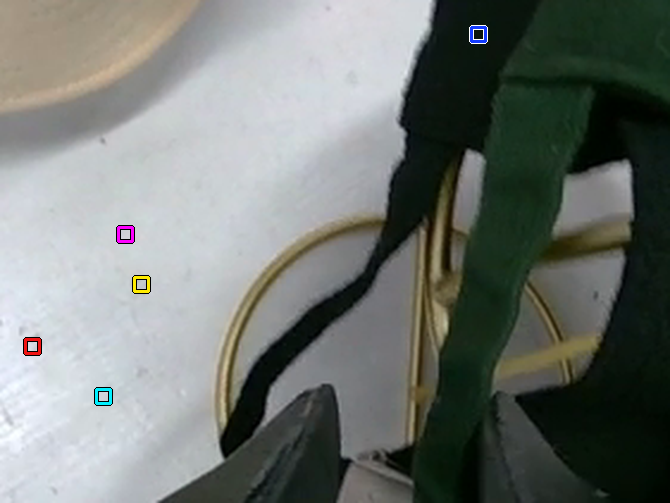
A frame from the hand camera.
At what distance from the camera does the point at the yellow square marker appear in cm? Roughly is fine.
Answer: about 33 centimetres
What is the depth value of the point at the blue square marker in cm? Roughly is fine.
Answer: about 17 centimetres
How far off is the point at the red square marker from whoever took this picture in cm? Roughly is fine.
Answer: about 31 centimetres
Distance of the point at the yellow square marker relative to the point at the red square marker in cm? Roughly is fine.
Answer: about 4 centimetres
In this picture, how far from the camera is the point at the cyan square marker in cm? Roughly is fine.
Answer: about 32 centimetres
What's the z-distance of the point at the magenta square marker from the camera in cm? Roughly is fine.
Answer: about 33 centimetres
